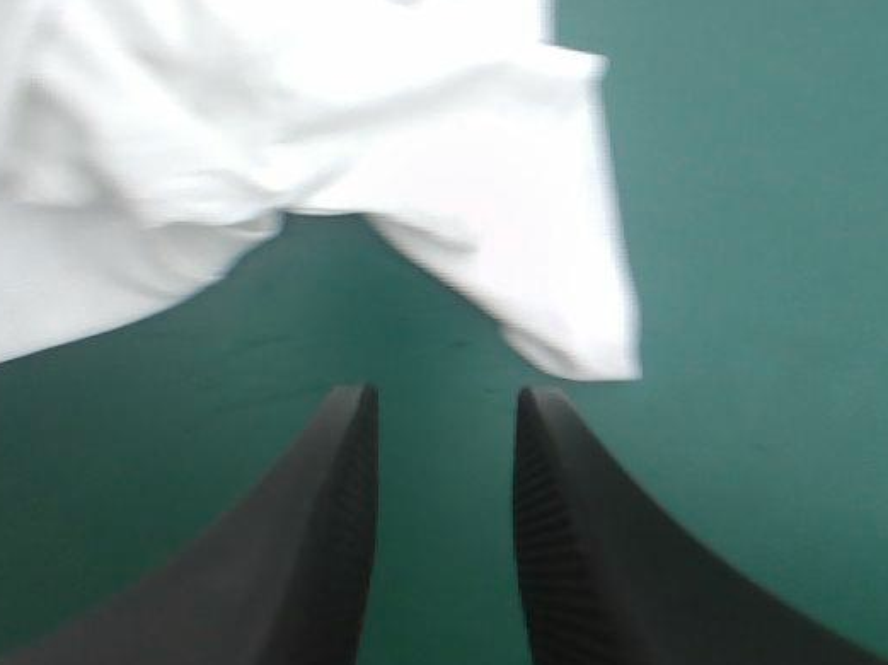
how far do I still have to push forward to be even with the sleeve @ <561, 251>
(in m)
approx. 0.142 meters

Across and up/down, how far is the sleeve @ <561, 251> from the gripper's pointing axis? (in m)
right by 0.037 meters, down by 0.028 meters

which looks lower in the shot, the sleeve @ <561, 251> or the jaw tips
the jaw tips

